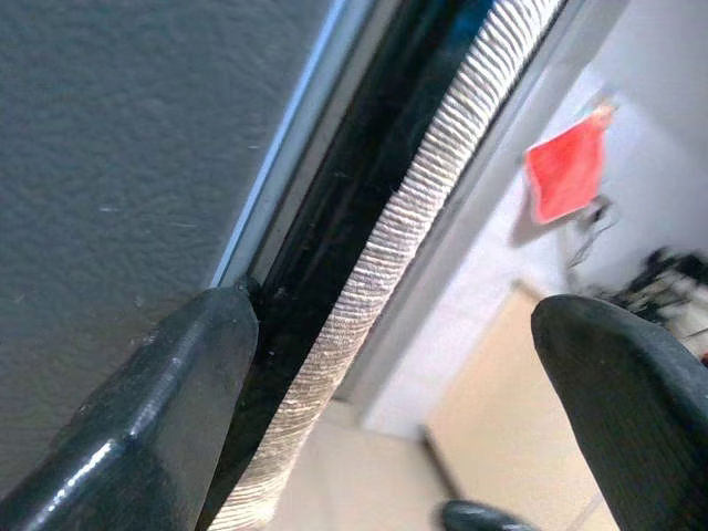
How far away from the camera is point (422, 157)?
85mm

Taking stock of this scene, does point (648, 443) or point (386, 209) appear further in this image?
point (386, 209)

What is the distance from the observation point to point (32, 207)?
0.271 feet

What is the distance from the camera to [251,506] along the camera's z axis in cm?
12.1

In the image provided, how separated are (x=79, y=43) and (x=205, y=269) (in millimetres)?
45

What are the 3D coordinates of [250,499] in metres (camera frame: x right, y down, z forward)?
(-0.029, 0.060, 0.120)

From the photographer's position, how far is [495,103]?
84mm

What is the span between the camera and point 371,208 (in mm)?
88

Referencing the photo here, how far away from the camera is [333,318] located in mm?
97

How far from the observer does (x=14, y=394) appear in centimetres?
10.0

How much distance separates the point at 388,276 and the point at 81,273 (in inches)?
2.49

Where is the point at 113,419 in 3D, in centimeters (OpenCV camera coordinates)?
(-3.1, 1.9, 5.7)

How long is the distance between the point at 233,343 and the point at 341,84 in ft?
0.173

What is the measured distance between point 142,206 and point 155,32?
31mm

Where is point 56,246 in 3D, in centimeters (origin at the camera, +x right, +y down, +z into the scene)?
(-5.9, -0.5, 8.7)

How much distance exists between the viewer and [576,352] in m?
0.084

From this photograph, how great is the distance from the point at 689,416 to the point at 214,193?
0.278 ft

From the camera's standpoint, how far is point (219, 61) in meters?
0.078

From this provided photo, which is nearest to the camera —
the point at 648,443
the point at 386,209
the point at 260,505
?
the point at 648,443

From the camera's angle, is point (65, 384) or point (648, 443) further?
point (65, 384)

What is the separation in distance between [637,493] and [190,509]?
68mm

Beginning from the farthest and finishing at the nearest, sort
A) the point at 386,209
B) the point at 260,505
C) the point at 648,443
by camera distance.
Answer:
the point at 260,505, the point at 386,209, the point at 648,443

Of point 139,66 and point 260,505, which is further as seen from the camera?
point 260,505
